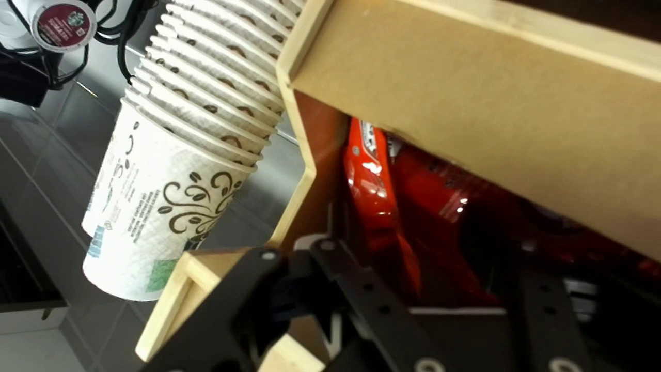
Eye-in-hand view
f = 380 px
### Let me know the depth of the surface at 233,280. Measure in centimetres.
10.3

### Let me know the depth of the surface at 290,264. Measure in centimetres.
12.0

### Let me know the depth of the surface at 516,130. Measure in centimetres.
10.7

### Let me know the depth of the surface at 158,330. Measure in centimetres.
15.4

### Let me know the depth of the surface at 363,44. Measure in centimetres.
13.2

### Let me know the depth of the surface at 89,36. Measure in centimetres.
33.3

